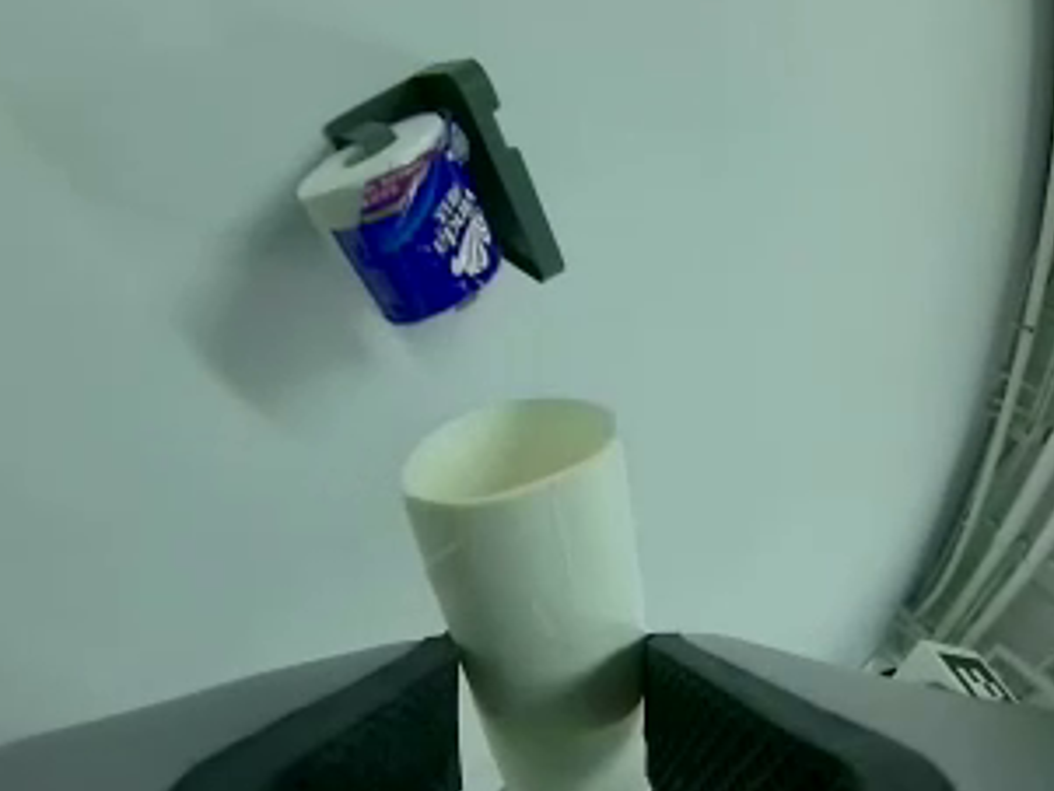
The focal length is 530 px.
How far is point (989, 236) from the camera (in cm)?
103.9
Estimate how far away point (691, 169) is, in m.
0.524
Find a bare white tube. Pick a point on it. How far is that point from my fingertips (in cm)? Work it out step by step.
Where the fingertips would meet: at (576, 627), depth: about 11.0 cm
Bare white tube: at (534, 544), depth: about 8.2 cm
Ahead = object depth - fingertip depth = 8.2 - 11.0 = -2.8 cm
Right of the fingertips: about -0.9 cm
Down from the fingertips: about -2.8 cm
Distance = sqrt(ahead^2 + right^2 + down^2) = sqrt((-2.8)^2 + (-0.9)^2 + (-2.8)^2) = 4.1 cm
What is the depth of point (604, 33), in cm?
41.0
